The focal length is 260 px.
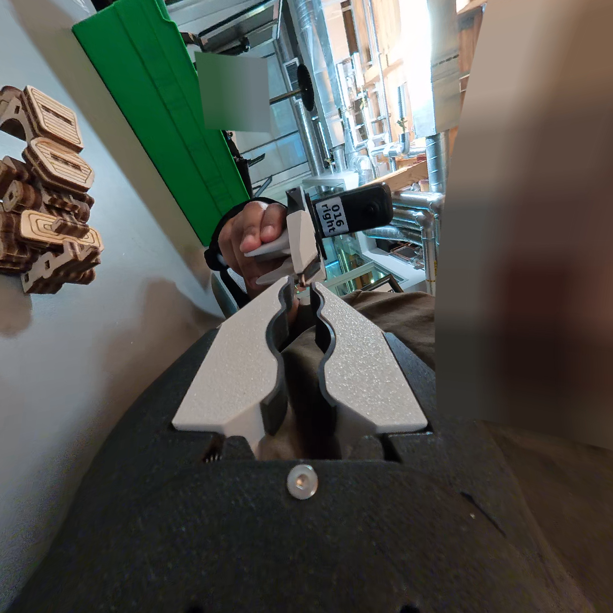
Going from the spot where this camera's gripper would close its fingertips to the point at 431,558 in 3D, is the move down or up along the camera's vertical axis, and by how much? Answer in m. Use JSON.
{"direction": "down", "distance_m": 0.055}

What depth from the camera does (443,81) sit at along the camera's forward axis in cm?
213.9

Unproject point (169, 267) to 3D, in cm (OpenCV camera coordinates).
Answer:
(-13.4, -3.9, 25.1)

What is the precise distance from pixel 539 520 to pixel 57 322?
0.986 feet

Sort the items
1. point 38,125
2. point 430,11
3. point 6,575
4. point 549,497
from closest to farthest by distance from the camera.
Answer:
point 6,575, point 38,125, point 549,497, point 430,11

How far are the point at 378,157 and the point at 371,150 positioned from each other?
0.776ft

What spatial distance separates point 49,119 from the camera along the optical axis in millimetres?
97

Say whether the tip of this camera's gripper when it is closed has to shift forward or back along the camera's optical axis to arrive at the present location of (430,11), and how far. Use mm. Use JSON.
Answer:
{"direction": "forward", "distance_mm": 1755}

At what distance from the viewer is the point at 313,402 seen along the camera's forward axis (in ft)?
0.877

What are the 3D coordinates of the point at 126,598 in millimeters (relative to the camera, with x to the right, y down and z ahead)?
(-26, 42, 37)

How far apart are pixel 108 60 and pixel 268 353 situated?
409 mm

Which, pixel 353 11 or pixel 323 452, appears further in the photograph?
pixel 353 11

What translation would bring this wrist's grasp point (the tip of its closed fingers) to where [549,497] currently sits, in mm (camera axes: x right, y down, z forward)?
(170, 148, 27)

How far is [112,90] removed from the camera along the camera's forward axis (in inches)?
11.84

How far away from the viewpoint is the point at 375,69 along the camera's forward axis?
3480mm

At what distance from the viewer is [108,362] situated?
0.413ft

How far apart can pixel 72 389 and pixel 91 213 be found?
0.120 metres

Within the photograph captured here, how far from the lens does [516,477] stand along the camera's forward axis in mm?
192

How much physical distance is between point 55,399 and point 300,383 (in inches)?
8.76

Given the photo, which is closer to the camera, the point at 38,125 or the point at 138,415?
the point at 138,415

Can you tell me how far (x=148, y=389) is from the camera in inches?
2.92

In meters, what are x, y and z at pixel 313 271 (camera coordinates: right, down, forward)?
(0.005, -0.024, 0.174)

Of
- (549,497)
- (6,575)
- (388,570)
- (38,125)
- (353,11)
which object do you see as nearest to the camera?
(388,570)

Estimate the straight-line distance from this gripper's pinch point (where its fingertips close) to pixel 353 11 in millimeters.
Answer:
5558

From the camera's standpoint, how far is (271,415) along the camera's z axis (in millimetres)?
70

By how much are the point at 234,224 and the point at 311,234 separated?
0.091 metres

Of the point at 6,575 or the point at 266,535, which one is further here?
the point at 6,575
